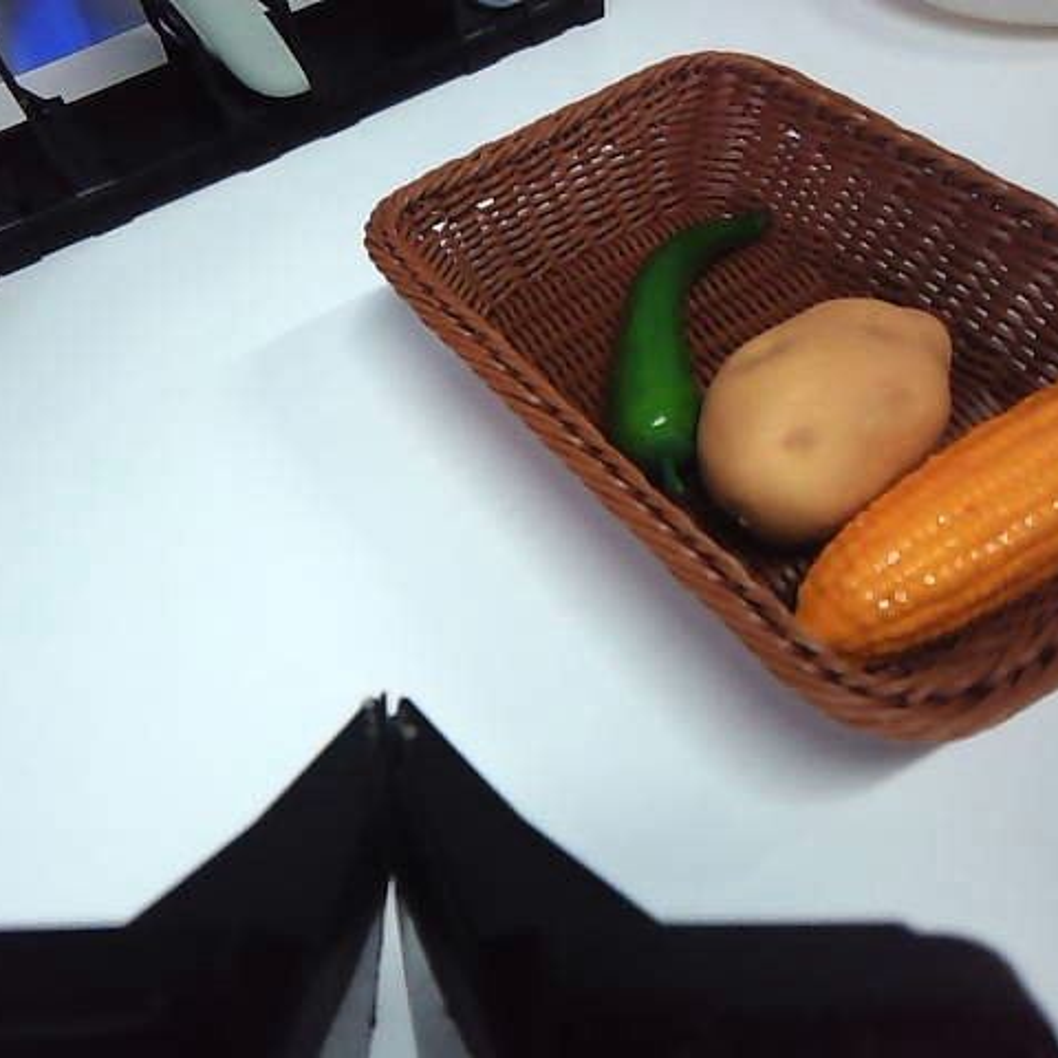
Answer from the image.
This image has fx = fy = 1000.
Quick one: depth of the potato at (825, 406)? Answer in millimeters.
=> I'd say 294 mm.
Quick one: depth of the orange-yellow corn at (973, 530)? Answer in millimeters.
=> I'd say 275 mm.
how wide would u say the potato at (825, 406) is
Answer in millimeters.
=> I'd say 59 mm.
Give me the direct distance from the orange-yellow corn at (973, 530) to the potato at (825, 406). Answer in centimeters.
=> About 5.2 cm.
